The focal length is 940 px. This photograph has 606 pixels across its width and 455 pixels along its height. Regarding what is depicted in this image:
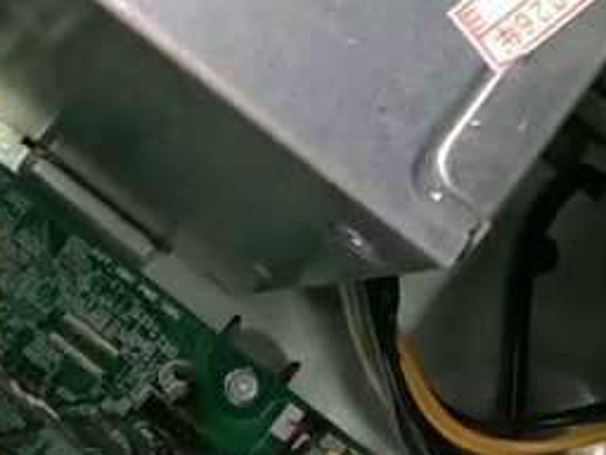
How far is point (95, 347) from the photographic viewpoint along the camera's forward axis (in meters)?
0.212

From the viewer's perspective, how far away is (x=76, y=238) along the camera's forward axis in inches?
8.40

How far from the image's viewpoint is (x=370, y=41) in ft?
0.263

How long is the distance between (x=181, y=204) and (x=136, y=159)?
13 millimetres

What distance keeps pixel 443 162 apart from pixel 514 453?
113 millimetres

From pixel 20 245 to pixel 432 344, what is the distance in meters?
0.103

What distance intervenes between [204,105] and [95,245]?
13.7cm

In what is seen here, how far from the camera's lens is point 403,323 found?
23.8 cm

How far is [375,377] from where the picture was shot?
0.717 feet

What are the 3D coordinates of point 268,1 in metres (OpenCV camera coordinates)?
(-0.003, -0.019, 0.079)

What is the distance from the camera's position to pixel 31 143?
0.726 ft

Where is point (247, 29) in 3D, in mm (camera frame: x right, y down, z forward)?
(-5, -17, 78)

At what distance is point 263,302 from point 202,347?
0.83 inches

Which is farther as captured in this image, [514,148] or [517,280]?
[517,280]

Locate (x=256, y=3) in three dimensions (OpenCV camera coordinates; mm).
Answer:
(-4, -19, 79)

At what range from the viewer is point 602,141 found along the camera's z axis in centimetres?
24.8

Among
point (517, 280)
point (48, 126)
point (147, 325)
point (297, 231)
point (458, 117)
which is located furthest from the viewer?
point (517, 280)

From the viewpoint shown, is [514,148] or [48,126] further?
[48,126]

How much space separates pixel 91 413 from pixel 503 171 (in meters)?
0.151

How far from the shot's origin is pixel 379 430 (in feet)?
0.751

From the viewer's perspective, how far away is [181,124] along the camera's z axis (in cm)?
9.8

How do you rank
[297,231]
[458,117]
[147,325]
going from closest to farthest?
[458,117]
[297,231]
[147,325]

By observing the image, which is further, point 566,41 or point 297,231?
point 297,231
